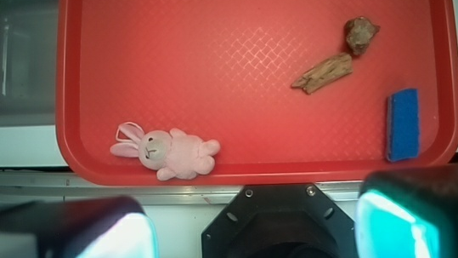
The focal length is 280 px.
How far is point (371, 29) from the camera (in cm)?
27.4
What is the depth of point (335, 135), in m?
0.284
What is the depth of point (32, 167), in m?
0.294
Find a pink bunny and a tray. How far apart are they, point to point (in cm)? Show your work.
Pink bunny: pixel (166, 151), depth ≈ 25.2 cm
Tray: pixel (255, 25), depth ≈ 29.1 cm
Difference in the image plane ≈ 14.9 cm
Depth difference = 29.1 - 25.2 = 3.9 cm
Distance = sqrt(difference in the image plane^2 + depth difference^2) = sqrt(14.9^2 + 3.9^2) = 15.4 cm
